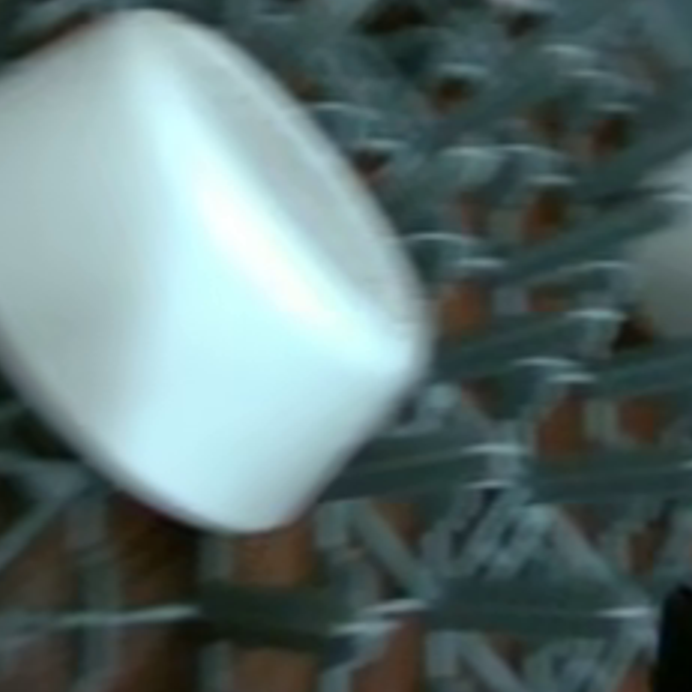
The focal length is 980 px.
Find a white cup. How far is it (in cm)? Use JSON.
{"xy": [166, 244], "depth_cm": 18.0}
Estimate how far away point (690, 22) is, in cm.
39.7
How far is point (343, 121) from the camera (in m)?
0.313
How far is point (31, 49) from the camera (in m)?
0.285
